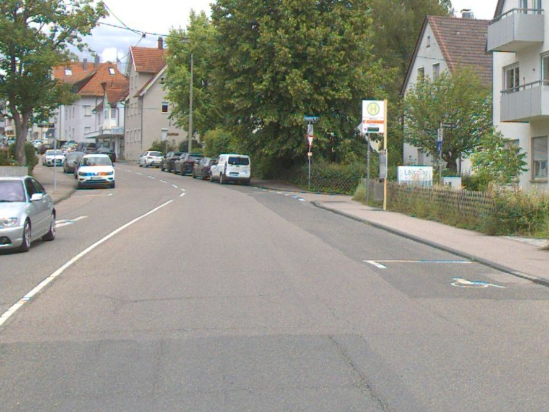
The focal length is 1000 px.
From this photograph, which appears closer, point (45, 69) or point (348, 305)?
point (348, 305)

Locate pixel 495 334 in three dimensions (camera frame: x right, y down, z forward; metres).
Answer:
(2.08, 1.15, 9.30)

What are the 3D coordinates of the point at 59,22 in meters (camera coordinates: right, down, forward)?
(-11.42, -9.36, 54.49)

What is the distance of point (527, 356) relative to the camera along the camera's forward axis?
26.9 ft

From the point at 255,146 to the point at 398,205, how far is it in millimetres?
31405

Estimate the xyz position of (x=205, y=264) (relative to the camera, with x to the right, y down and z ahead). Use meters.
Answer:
(-1.05, 0.84, 15.52)

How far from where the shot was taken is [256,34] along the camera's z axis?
2447 inches

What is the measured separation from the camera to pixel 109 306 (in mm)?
11197

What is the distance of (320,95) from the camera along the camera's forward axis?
200 ft

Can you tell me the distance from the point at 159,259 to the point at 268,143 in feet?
150

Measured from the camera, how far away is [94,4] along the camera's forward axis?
5224 cm

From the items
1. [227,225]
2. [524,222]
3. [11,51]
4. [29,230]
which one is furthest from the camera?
[11,51]

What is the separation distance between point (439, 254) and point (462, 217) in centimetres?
711

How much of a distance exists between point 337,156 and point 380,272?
4897 centimetres

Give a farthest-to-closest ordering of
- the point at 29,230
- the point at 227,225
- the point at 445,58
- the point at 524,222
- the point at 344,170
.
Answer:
the point at 445,58 → the point at 344,170 → the point at 227,225 → the point at 524,222 → the point at 29,230

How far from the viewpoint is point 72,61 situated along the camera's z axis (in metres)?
55.8

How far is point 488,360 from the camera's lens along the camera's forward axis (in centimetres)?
799

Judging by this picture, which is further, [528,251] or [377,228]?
[377,228]

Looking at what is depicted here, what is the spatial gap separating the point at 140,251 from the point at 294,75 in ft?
136

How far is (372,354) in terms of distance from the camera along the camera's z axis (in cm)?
823

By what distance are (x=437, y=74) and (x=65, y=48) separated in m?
21.8

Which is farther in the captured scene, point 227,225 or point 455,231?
point 227,225

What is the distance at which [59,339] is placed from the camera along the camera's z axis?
9.28 meters
